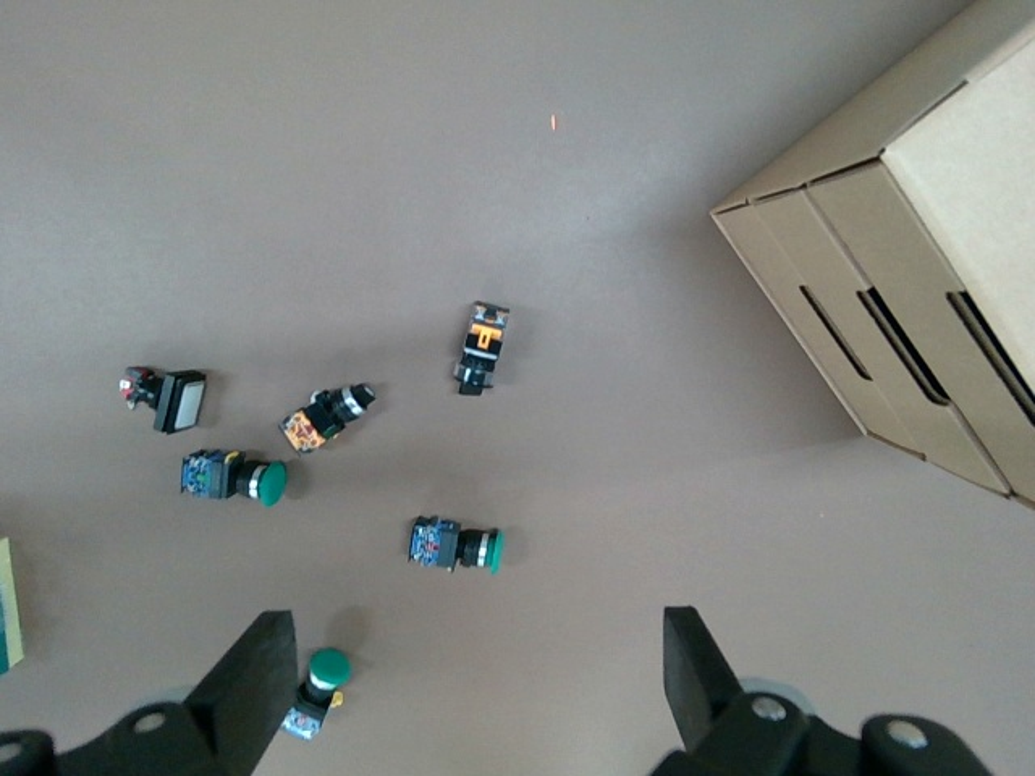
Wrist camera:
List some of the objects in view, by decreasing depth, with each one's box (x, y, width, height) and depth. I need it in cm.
1. blue toy with teal cap: [281, 648, 70, 92]; 55.7 cm
2. beige cardboard box: [713, 0, 322, 501]; 30.4 cm

